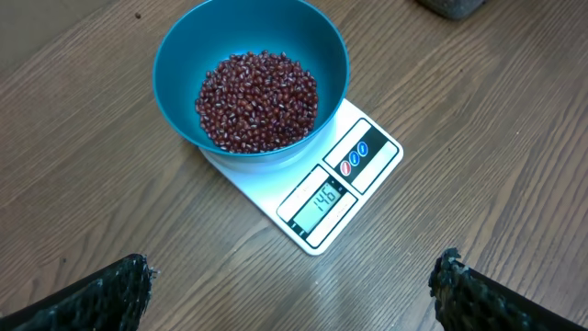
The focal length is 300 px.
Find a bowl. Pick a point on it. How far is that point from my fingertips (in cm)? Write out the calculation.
Where the fingertips would meet: pixel (292, 271), depth ≈ 9.5 cm
Bowl: pixel (230, 27), depth ≈ 30.2 cm
Forward = object depth - fingertip depth = 30.2 - 9.5 = 20.7 cm
Right of the fingertips ≈ -6.5 cm
Down from the fingertips ≈ -17.5 cm
Total distance = sqrt(forward^2 + right^2 + down^2) = sqrt(20.7^2 + (-6.5)^2 + (-17.5)^2) = 27.9 cm
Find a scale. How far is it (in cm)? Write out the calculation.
Location: (310, 184)
Edges: (258, 205), (351, 104)
Apparent size = sqrt((351 - 258)^2 + (205 - 104)^2) = 137 px
Actual size ≈ 15.0 cm
Depth = focal length * actual size / apparent size = 300 * 15.0 / 137 = 32.8 cm
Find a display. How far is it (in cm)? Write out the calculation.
Location: (325, 198)
Edges: (300, 226), (334, 188)
Apparent size = sqrt((334 - 300)^2 + (226 - 188)^2) = 51 px
Actual size ≈ 5.2 cm
Depth = focal length * actual size / apparent size = 300 * 5.2 / 51 = 30.6 cm
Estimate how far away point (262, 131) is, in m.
0.287
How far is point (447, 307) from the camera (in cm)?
8.9
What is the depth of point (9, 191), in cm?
32.7
